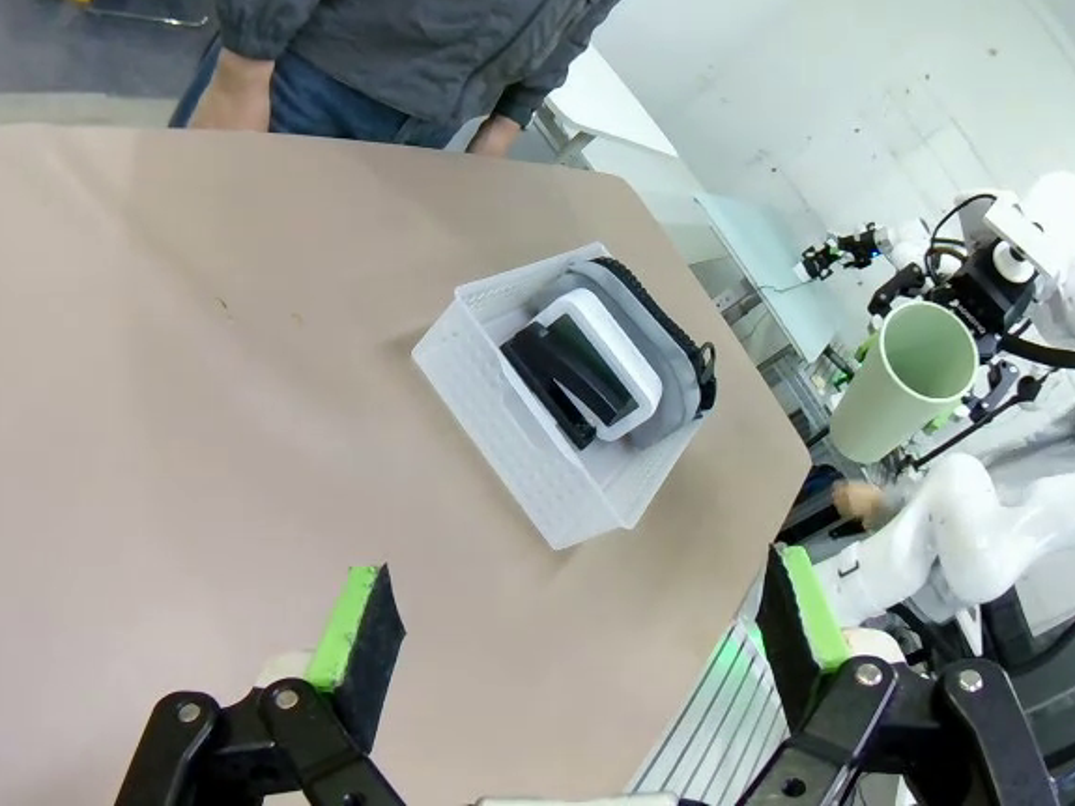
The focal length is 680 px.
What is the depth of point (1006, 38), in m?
2.57
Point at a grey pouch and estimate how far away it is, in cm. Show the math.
Pixel: (683, 365)
Endpoints: (578, 264), (689, 421)
Apparent size = √((689 − 578)² + (421 − 264)²) = 192 px
True size ≈ 18.3 cm
Distance = focal length × true size ÷ apparent size = 680 × 18.3 ÷ 192 = 64.8 cm
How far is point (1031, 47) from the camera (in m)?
2.50
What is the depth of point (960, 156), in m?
2.83
